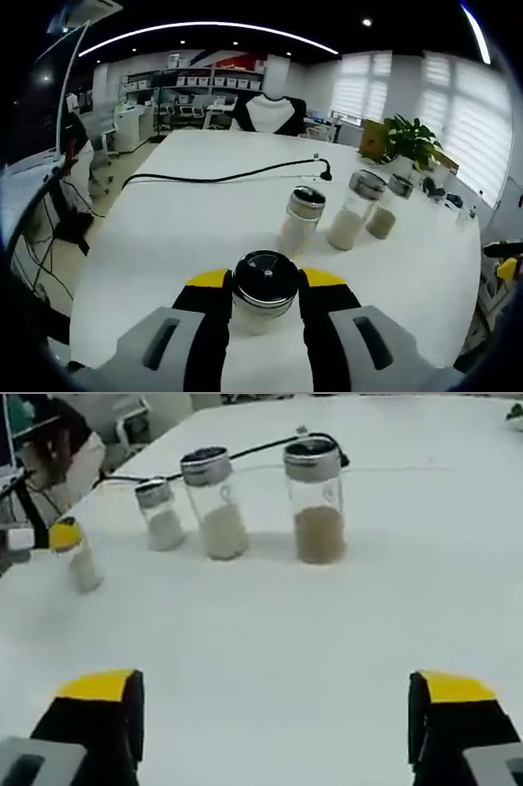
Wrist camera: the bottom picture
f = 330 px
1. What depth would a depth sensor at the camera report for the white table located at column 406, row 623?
Close to 27.5 centimeters.
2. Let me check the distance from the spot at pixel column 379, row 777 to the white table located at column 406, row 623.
Best guess: 14.0 centimeters.
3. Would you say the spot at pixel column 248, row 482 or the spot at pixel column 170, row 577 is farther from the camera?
Looks like the spot at pixel column 248, row 482.
